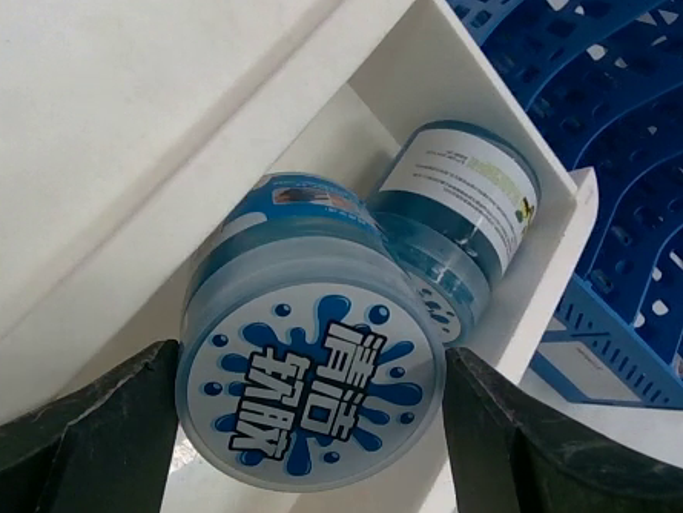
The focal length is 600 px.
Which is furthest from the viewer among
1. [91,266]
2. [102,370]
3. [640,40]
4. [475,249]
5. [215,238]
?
[640,40]

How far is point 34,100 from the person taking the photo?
13.4cm

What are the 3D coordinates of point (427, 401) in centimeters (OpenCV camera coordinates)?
(2.0, 3.5, 14.2)

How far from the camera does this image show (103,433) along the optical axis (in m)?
0.10

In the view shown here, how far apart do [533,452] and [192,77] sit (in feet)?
0.40

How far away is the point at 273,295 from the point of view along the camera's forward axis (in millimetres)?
125

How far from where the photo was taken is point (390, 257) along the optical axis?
0.15 metres

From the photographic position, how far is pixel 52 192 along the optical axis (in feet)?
0.44

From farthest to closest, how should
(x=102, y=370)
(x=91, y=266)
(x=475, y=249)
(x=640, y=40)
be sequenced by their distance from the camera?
1. (x=640, y=40)
2. (x=475, y=249)
3. (x=102, y=370)
4. (x=91, y=266)

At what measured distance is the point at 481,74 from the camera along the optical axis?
0.769 ft

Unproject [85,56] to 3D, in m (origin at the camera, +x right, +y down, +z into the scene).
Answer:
(-0.060, -0.046, 0.141)

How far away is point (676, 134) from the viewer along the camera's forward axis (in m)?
0.42

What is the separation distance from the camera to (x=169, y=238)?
0.451 ft

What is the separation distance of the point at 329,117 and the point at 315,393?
164mm

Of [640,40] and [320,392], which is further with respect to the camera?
[640,40]

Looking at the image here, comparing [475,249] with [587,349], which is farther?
[587,349]

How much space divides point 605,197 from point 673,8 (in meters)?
0.13

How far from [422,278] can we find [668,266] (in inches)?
14.12

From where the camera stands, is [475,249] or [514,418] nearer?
[514,418]

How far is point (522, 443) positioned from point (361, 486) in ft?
0.50

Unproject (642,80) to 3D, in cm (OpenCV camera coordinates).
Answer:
(19.8, -11.6, 40.4)

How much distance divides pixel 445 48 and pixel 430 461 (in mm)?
154

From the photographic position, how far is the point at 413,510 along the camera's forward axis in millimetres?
198
